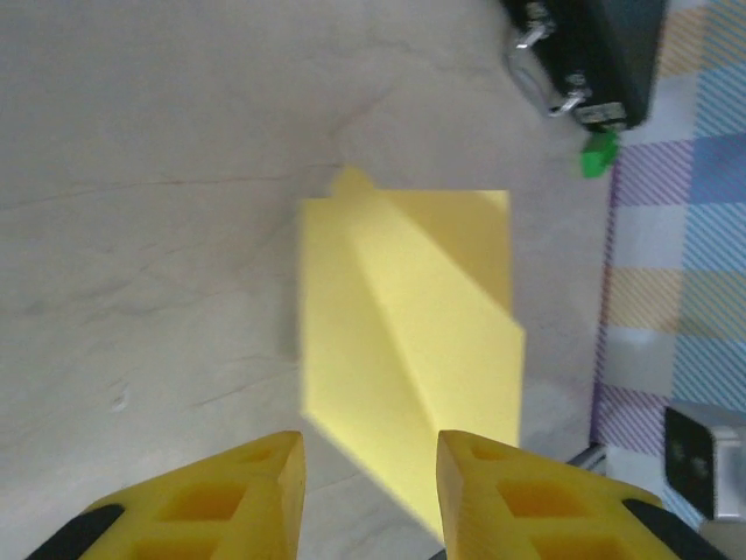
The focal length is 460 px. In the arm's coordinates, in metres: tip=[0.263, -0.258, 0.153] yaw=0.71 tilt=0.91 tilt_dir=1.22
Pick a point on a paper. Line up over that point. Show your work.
Paper: at (408, 350)
Going straight down, the gripper lands at: (116, 359)
Offset right in the picture ≈ 0.087 m
Offset up in the picture ≈ 0.000 m
Picture right, in the arm's axes = (cos(yaw), sin(yaw)) = (cos(0.71), sin(0.71)) = (0.758, 0.652)
Picture up, in the arm's axes = (-sin(yaw), cos(yaw)) = (-0.652, 0.758)
Move = offset right × picture right + offset up × picture up = 0.087 × (0.758, 0.652) + 0.000 × (-0.652, 0.758) = (0.066, 0.057) m
New position = tip + move = (0.263, -0.258) + (0.066, 0.057) = (0.329, -0.201) m
Distance to move = √(0.066² + 0.057²) = 0.087 m
Already lined up (within 0.02 m)? 0.087 ≥ 0.02, so no
